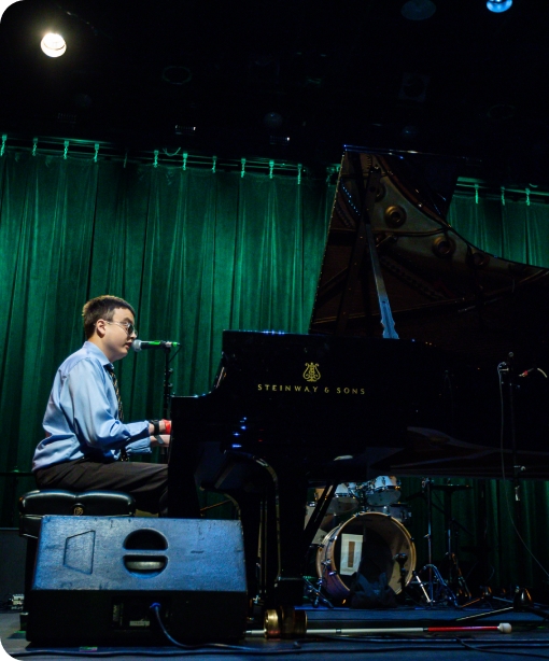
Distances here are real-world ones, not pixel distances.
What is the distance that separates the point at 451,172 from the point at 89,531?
2677 millimetres

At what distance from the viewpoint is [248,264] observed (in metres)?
7.32

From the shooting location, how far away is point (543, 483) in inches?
281

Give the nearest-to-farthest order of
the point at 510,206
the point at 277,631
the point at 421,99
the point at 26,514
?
the point at 277,631
the point at 26,514
the point at 421,99
the point at 510,206

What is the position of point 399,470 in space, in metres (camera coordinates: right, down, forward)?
(0.66, 0.74, 3.83)

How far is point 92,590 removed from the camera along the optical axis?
7.36 ft

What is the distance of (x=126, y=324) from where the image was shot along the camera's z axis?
3934mm

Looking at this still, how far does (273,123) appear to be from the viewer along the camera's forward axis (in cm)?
680

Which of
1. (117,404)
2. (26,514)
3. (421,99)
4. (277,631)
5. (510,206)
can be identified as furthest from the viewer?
(510,206)

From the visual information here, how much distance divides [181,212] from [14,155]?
5.68 ft

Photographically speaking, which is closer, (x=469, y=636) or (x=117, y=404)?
(x=469, y=636)

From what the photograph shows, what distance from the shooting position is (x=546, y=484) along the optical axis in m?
7.14

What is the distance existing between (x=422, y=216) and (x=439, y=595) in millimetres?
3077

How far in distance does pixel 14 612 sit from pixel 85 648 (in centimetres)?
248

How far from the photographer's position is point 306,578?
5.60 m

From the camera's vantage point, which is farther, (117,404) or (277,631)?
(117,404)

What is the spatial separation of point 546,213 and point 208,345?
3.97 m

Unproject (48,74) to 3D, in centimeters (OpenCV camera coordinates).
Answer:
(-195, -221, 630)

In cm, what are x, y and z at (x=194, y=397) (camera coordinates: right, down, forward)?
(-29, 25, 266)

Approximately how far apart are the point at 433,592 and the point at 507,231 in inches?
159

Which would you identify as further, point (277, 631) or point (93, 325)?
point (93, 325)

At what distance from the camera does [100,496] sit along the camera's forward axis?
122 inches

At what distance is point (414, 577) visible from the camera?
5.54m
